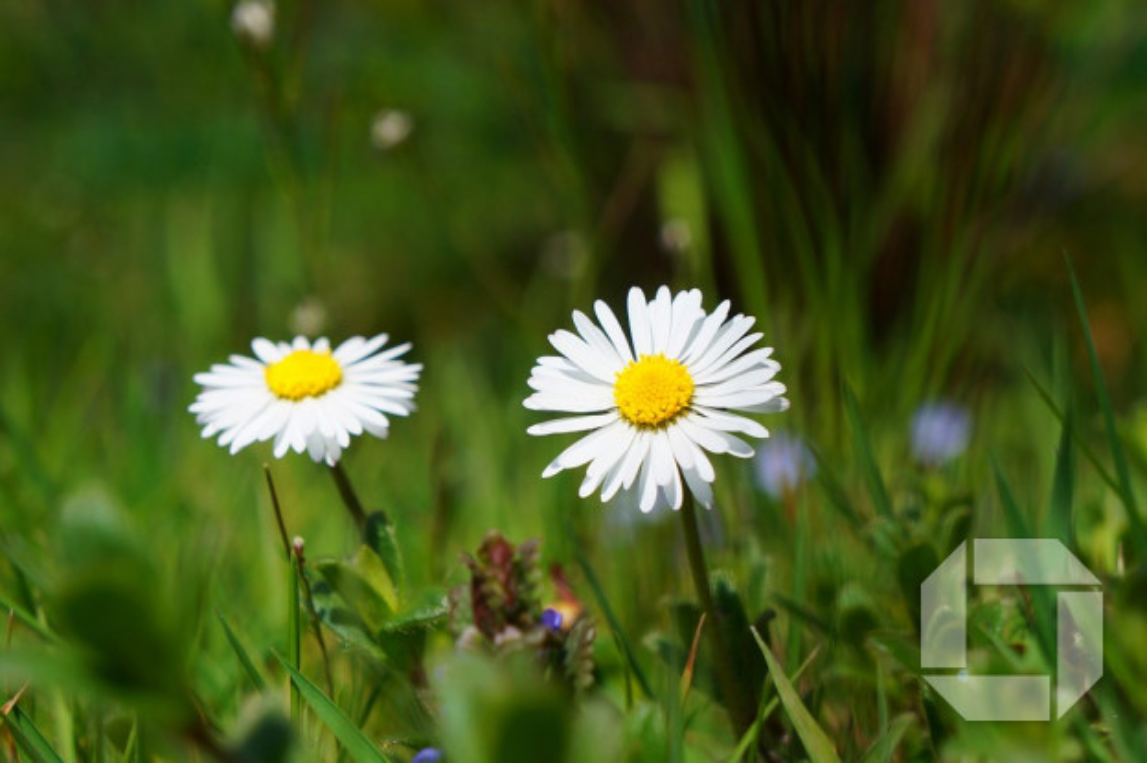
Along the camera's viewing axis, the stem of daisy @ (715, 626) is 5.8 inches out.
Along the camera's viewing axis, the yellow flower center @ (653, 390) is 5.8 inches out.
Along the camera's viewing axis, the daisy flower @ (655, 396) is 5.7 inches out.
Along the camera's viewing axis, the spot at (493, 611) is 6.0 inches out.
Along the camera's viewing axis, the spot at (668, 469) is 5.5 inches out.
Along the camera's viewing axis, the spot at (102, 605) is 4.3 inches out.
